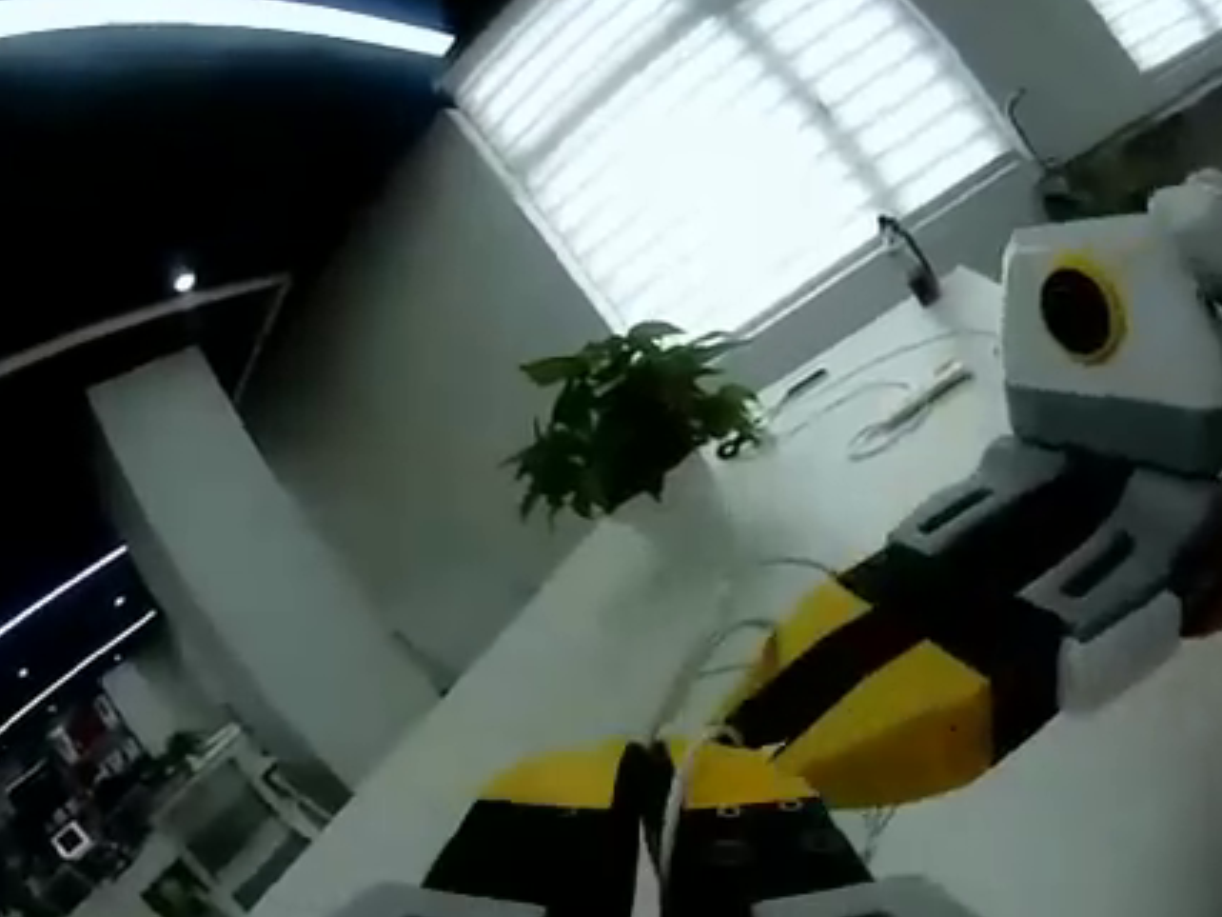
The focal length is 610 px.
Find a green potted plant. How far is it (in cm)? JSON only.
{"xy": [643, 398], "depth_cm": 81.0}
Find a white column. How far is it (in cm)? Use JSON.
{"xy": [249, 584], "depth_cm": 221.2}
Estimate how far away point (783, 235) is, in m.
2.191
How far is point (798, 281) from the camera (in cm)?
224.4
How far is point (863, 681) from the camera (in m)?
0.104
